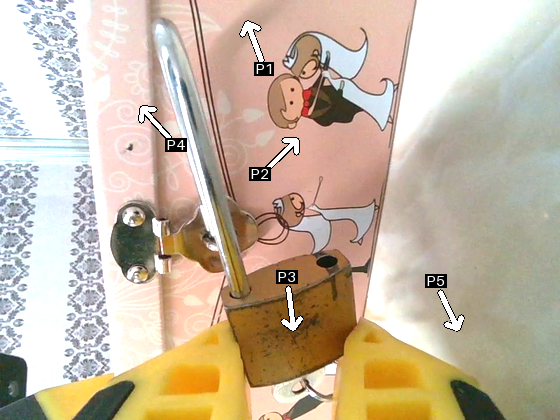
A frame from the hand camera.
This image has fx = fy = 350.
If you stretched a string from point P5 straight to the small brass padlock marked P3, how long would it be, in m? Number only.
0.044
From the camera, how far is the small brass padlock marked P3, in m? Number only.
0.078
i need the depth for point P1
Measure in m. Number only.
0.082
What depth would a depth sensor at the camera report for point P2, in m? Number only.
0.097
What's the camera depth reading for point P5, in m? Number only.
0.088
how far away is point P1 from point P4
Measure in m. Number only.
0.032
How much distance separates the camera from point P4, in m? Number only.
0.080
